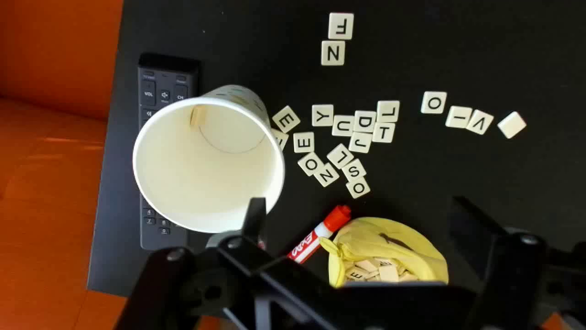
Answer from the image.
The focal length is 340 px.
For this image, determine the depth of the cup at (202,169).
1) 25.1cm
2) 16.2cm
1)
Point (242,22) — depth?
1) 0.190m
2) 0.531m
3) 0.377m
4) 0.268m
4)
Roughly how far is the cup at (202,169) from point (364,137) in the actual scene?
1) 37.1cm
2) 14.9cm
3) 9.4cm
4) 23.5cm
2)
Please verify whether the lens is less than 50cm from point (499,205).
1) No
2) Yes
2)
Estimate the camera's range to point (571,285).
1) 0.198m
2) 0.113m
2)
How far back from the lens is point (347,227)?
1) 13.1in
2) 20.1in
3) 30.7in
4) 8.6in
1)
